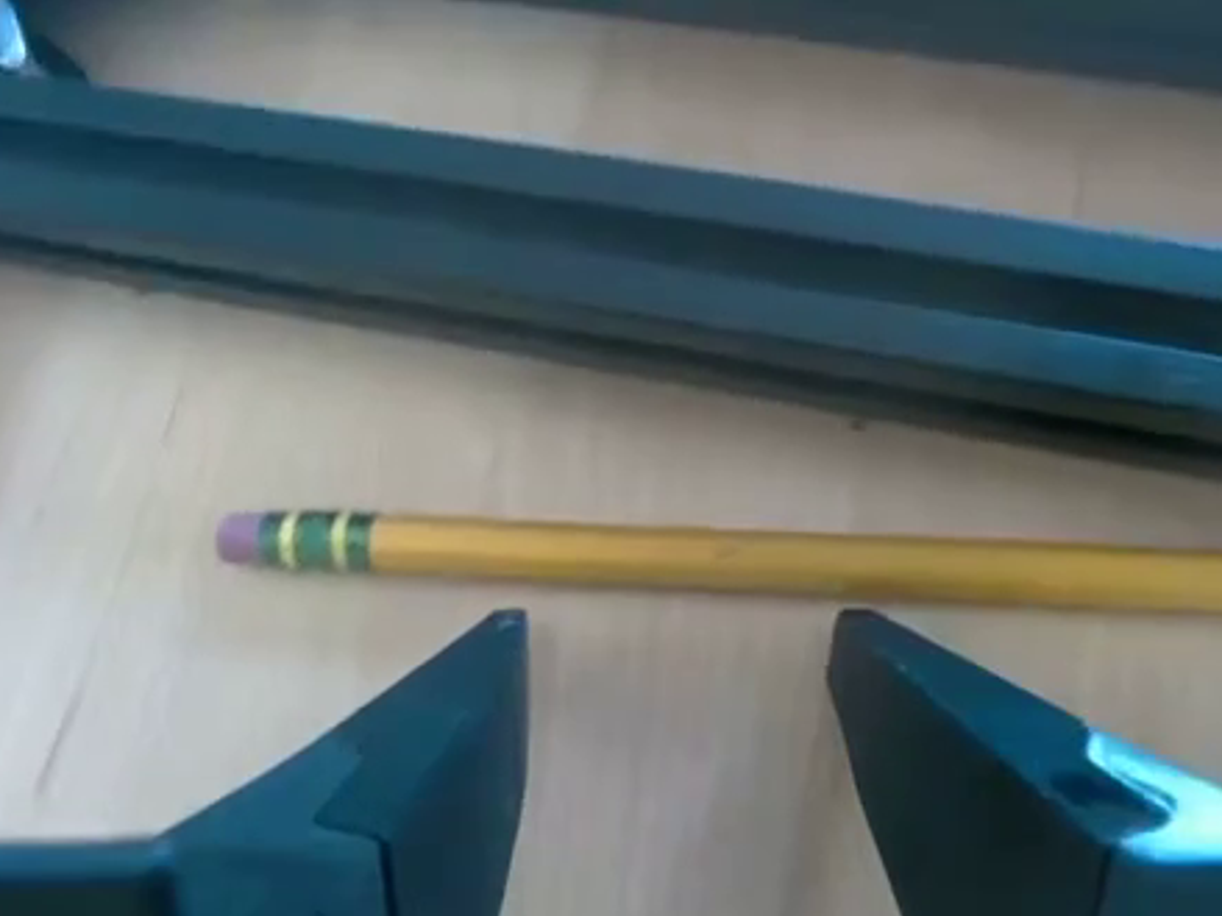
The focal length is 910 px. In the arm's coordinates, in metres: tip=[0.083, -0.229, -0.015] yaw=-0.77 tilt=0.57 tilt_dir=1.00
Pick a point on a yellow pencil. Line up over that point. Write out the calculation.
Yellow pencil: pixel (847, 563)
Going straight down, the gripper lands at: (704, 653)
Error right in the picture ≈ 0.016 m
Error up in the picture ≈ 0.010 m
Picture right, in the arm's axes = (cos(yaw), sin(yaw)) = (cos(-0.77), sin(-0.77)) = (0.718, -0.696)
Picture up, in the arm's axes = (-sin(yaw), cos(yaw)) = (0.696, 0.718)
Move = error right * picture right + error up * picture up = 0.016 * (0.718, -0.696) + 0.010 * (0.696, 0.718) = (0.018, -0.004) m
New position = tip + move = (0.083, -0.229) + (0.018, -0.004) = (0.101, -0.233) m
Length of the move = sqrt(0.018^2 + (-0.004)^2) = 0.018 m
Lined up to begin with (within 0.02 m)? 0.018 < 0.02, so yes
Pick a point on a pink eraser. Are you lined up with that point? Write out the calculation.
Pink eraser: pixel (243, 541)
Going straight down, the gripper lands at: (704, 653)
Error right in the picture ≈ -0.058 m
Error up in the picture ≈ 0.014 m
Picture right, in the arm's axes = (cos(yaw), sin(yaw)) = (cos(-0.77), sin(-0.77)) = (0.718, -0.696)
Picture up, in the arm's axes = (-sin(yaw), cos(yaw)) = (0.696, 0.718)
Move = error right * picture right + error up * picture up = -0.058 * (0.718, -0.696) + 0.014 * (0.696, 0.718) = (-0.032, 0.050) m
New position = tip + move = (0.083, -0.229) + (-0.032, 0.050) = (0.051, -0.179) m
Length of the move = sqrt((-0.032)^2 + 0.050^2) = 0.059 m
Lined up (within 0.02 m)? 0.059 >= 0.02, so no
